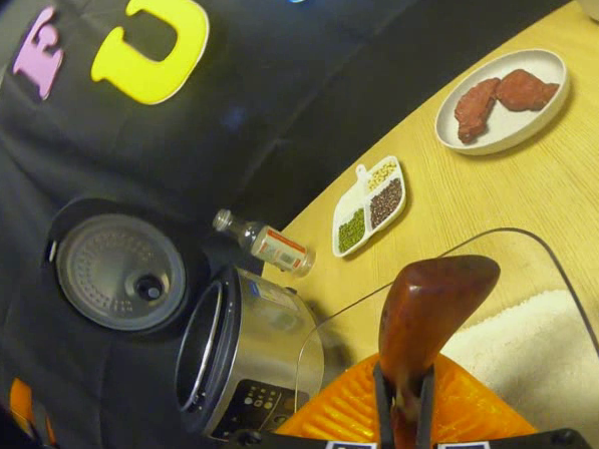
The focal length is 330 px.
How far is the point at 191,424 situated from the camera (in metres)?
0.273

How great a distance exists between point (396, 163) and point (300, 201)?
35.0cm

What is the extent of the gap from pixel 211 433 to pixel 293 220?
613 millimetres

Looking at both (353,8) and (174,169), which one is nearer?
(353,8)

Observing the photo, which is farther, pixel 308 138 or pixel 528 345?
pixel 308 138

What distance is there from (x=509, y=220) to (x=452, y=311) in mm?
234

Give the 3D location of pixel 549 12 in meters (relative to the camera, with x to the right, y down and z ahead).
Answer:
(0.433, -0.489, 0.359)

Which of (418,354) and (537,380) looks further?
(537,380)

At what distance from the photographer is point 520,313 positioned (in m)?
0.200

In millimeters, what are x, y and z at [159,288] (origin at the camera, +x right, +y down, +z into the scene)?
(-208, 99, 426)

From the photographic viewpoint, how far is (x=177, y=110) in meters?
0.666

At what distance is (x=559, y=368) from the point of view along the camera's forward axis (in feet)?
0.483

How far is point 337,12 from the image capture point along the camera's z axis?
1.591 feet

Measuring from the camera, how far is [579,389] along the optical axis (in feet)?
0.410

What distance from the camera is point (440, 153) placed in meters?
0.417

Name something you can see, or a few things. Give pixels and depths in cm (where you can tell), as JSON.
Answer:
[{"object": "small bottle", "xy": [271, 245], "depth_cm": 55.0}, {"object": "wooden spoon", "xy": [430, 307], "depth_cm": 8.5}, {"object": "rice cooker", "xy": [245, 358], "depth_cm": 26.7}, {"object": "glass bowl", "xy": [581, 323]}]

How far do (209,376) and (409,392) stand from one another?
0.230 meters

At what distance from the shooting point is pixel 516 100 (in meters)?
0.308
